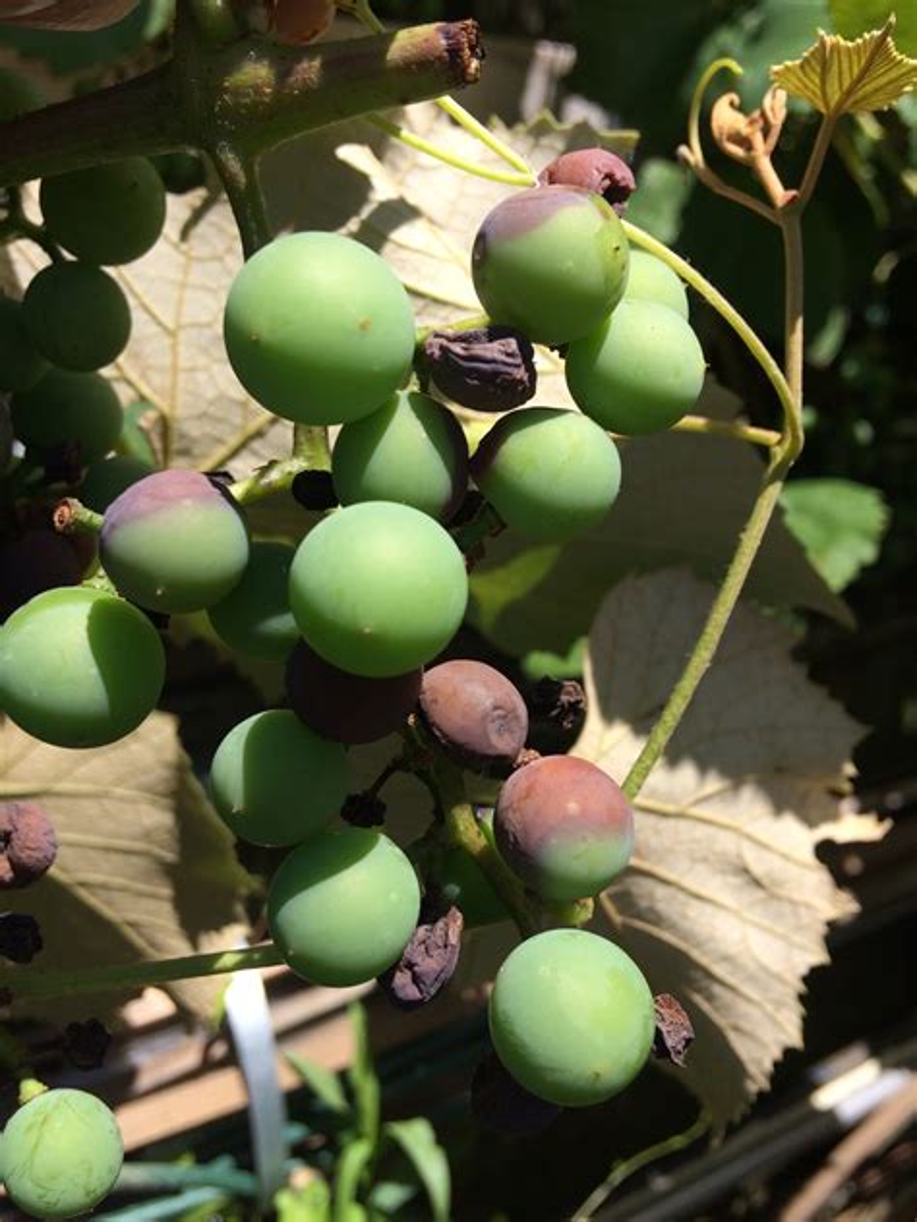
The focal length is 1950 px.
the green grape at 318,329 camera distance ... 162 millimeters
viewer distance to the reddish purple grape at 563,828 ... 171 millimeters
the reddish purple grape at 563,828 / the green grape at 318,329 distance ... 48 millimeters
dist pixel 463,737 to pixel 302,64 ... 62 millimeters
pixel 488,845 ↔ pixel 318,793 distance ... 19 millimeters
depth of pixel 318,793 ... 172 millimeters
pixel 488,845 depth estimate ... 182 millimeters
